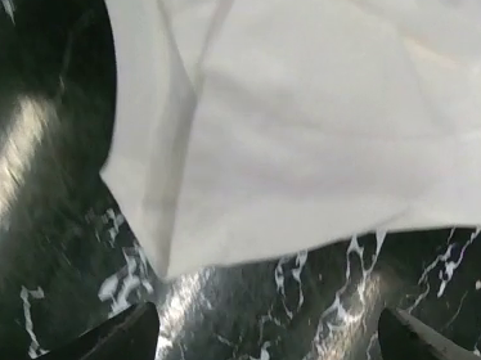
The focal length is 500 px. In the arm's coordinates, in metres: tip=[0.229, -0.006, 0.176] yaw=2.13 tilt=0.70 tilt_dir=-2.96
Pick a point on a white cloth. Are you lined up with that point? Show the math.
White cloth: pixel (337, 88)
Spot straight below the gripper: (191, 227)
Error right in the image: about 0.091 m
Error up in the image: about 0.083 m
Image right, in the arm's axes = (cos(yaw), sin(yaw)) = (cos(2.13), sin(2.13)) = (-0.531, 0.848)
Image up, in the arm's axes = (-sin(yaw), cos(yaw)) = (-0.848, -0.531)
Move = error right * image right + error up * image up = 0.091 * (-0.531, 0.848) + 0.083 * (-0.848, -0.531) = (-0.119, 0.033) m
Goal = tip + move = (0.229, -0.006) + (-0.119, 0.033) = (0.110, 0.027) m
Length of the move = sqrt((-0.119)^2 + 0.033^2) = 0.123 m
Lined up (within 0.02 m)? 0.123 >= 0.02, so no
